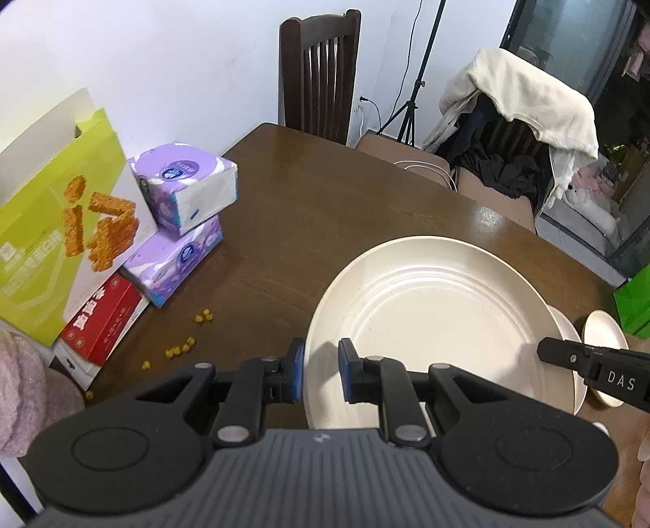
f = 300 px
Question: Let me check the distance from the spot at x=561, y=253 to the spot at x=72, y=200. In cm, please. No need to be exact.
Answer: 82 centimeters

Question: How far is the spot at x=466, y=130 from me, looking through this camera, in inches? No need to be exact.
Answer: 40 inches

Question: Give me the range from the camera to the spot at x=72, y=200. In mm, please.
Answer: 202 millimeters

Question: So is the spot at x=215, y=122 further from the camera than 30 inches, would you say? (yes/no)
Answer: No

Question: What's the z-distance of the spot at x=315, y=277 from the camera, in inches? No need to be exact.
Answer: 16 inches

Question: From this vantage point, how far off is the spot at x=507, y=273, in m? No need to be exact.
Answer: 0.20 meters

